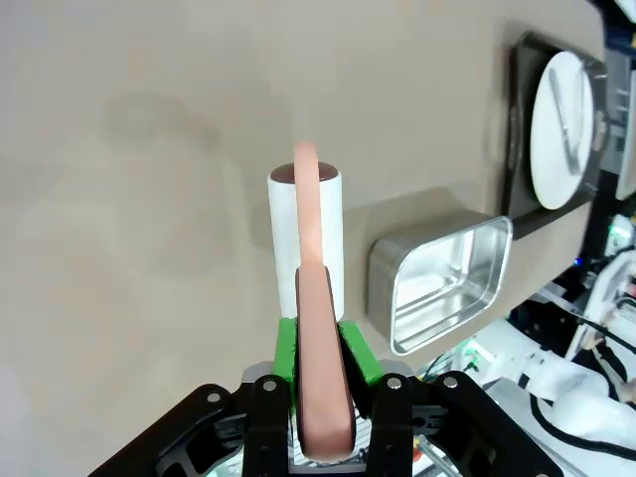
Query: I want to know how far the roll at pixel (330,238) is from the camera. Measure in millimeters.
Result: Along the camera's viewing axis, the roll at pixel (330,238) is 197 millimetres out.
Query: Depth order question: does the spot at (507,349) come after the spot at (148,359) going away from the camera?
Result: yes
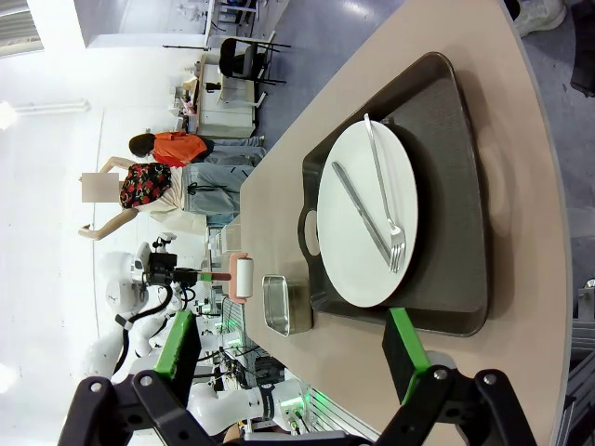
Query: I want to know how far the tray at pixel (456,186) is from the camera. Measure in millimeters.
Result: Along the camera's viewing axis, the tray at pixel (456,186) is 322 millimetres out.
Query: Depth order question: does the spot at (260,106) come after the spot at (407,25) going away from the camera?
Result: yes
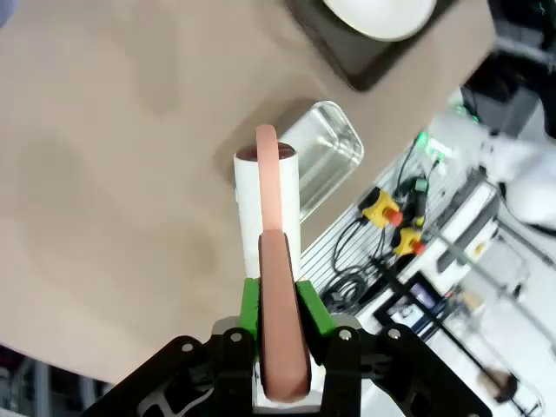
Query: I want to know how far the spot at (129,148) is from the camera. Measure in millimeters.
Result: Along the camera's viewing axis, the spot at (129,148) is 355 millimetres out.
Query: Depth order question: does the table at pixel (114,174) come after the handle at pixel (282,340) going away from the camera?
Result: yes
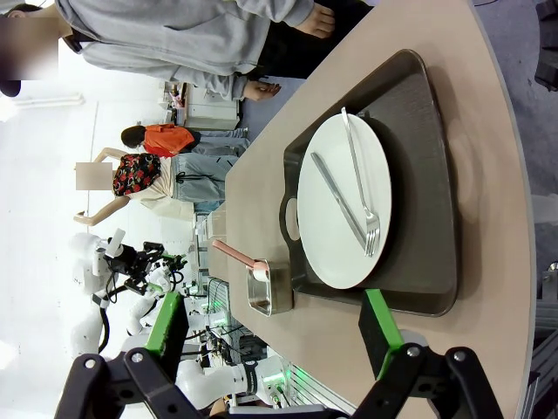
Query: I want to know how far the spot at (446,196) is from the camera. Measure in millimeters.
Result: Along the camera's viewing axis, the spot at (446,196) is 297 millimetres out.
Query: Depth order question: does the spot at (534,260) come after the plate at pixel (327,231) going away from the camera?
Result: no
